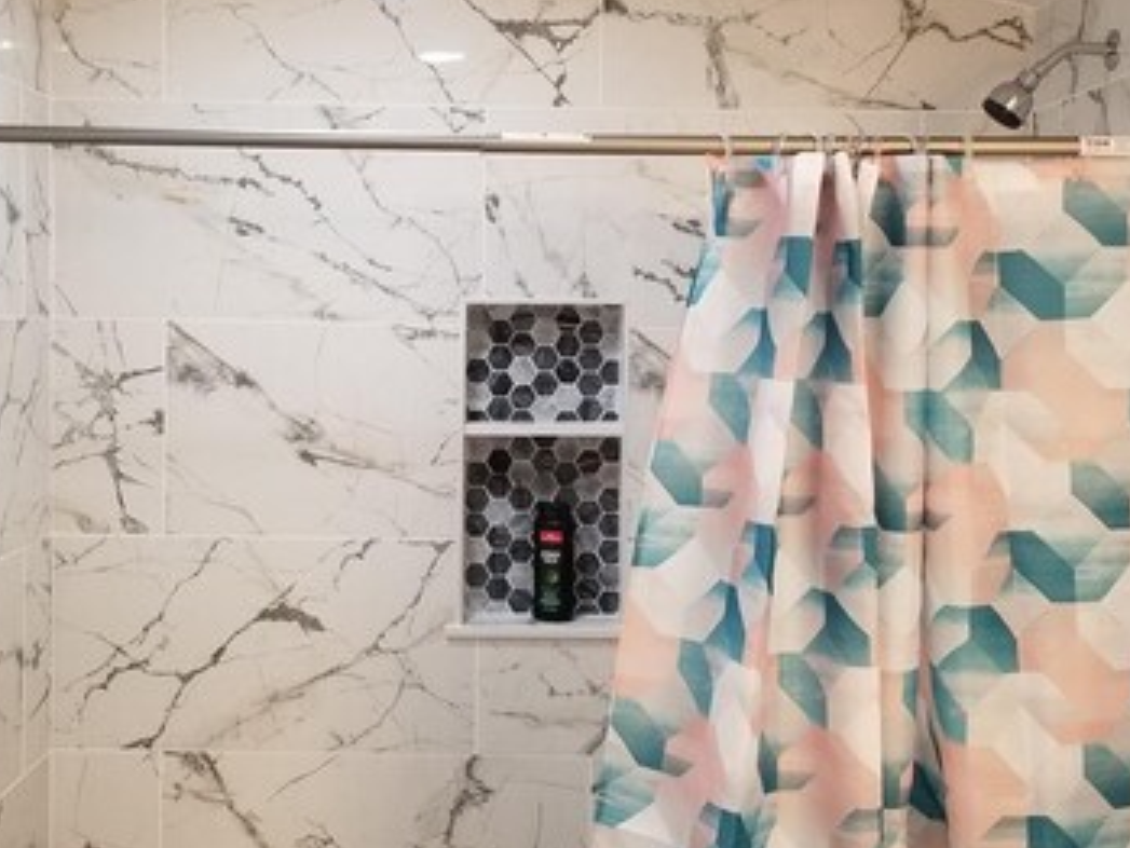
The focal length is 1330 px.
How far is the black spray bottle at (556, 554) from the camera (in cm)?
238.5
